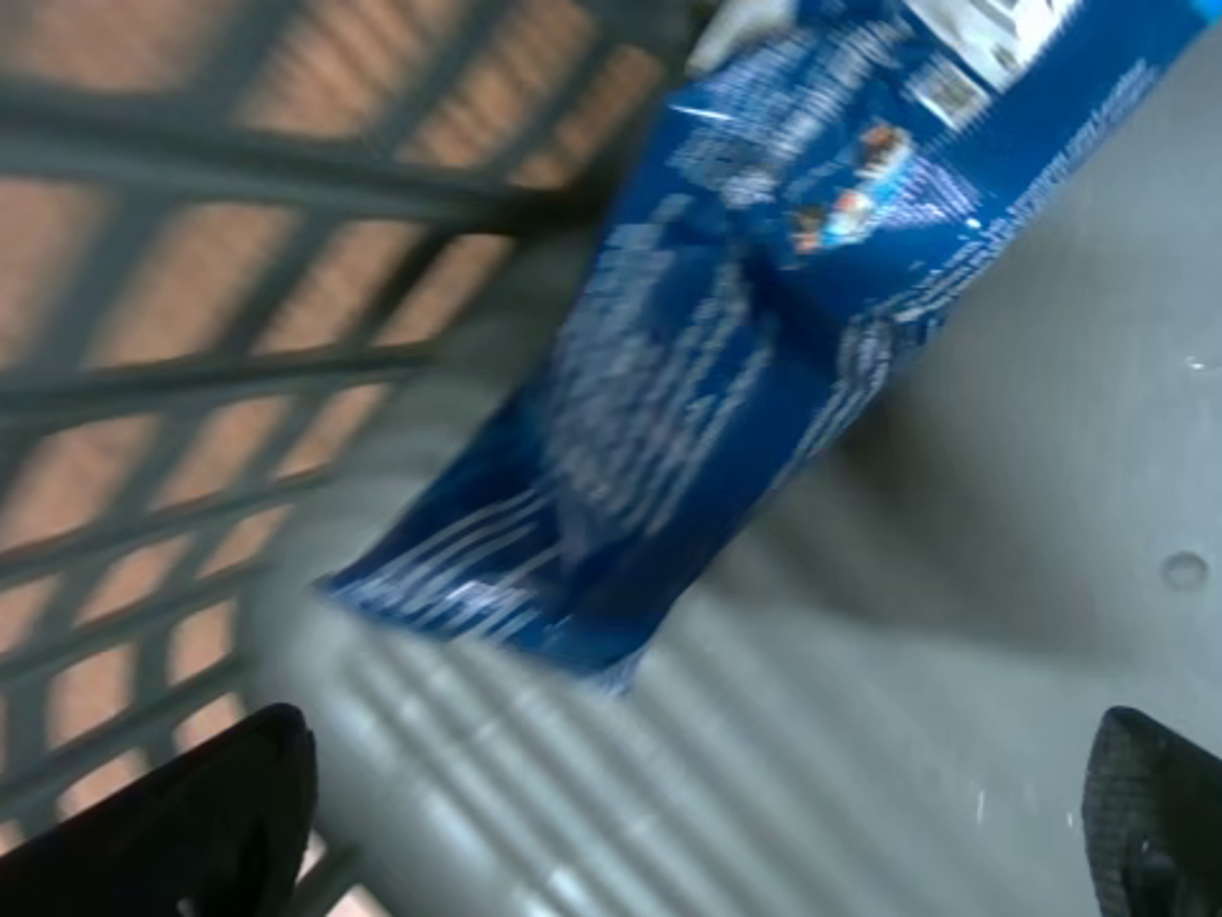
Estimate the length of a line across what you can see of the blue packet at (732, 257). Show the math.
True size ≈ 4.8 cm
Edges: (636, 172), (880, 389)
Size in the image = √((880 − 636)² + (389 − 172)²) = 327 px
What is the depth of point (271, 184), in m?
0.088
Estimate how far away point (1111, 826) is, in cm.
8.7
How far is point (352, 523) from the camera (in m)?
0.177
